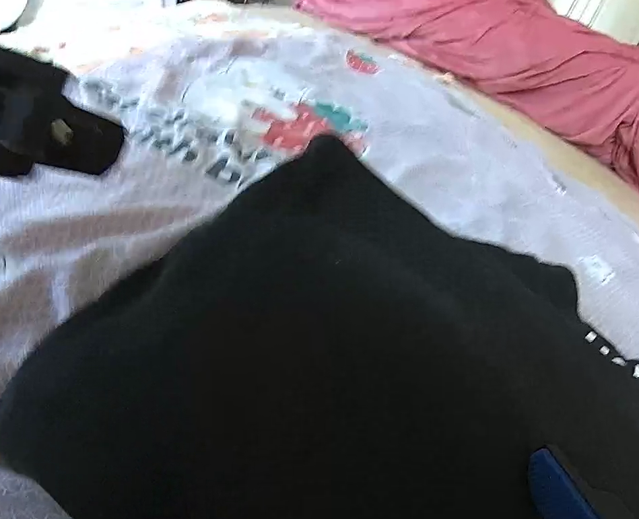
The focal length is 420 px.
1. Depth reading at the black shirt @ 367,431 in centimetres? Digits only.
10.2
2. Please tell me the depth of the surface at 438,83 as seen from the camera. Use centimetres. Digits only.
55.7
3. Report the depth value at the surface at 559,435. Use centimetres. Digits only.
12.4
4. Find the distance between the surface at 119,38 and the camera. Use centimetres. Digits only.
42.2
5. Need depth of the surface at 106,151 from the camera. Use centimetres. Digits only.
11.1
